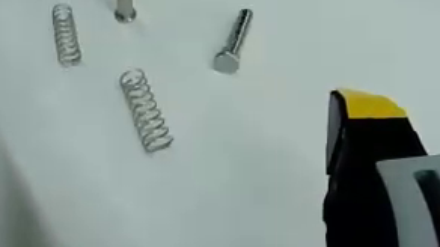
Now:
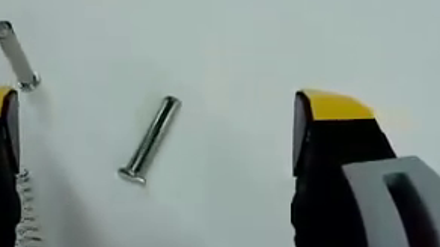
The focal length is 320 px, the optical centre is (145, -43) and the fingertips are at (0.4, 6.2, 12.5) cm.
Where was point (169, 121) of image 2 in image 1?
[246, 24]
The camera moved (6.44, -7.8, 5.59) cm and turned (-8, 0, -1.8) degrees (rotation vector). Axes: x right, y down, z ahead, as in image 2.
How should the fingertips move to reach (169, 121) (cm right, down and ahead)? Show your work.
In image 1: (246, 24)
Lens distortion: noticeable, but triangulation still works here
With the camera's turn undone = (246, 24) rotated by (8, 0, 1.8) degrees = (243, -19)
Shift in y = -19 − 121 = -140 px
Pixels from centre = -19 − (-43) = 24 px
Depth = (focal length × move down − pixels from centre × move ahead) ÷ shift = (320 × (-7.8) − 24 × 5.59) ÷ (-140) = (-2496 − 134.16) ÷ (-140) = -2630.16 ÷ (-140) = 18.8 cm
Right of the camera ≈ 1.6 cm
Down from the camera ≈ 10.7 cm
Offset = (right, down, depth) − fingertips = (1.6, 10.7, 18.8) − (0.4, 6.2, 12.5) = (1.2, 4.5, 6.3) cm
Between the fingers? no
